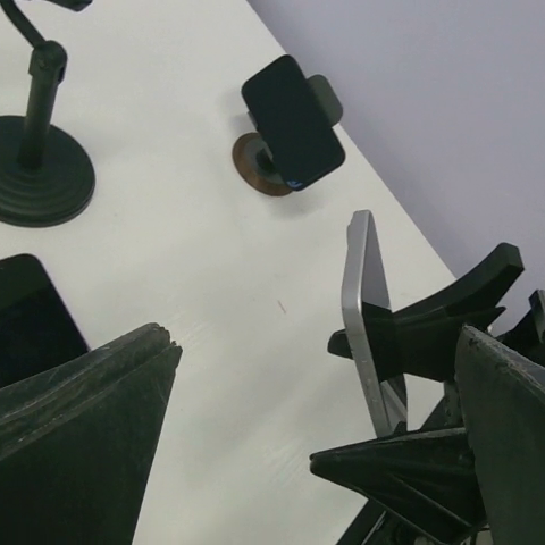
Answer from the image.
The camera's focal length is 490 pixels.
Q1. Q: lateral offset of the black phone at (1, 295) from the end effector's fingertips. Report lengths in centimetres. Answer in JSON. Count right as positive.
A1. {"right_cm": -25.4}

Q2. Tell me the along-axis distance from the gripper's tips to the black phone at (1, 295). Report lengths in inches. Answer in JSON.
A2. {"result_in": 5.8}

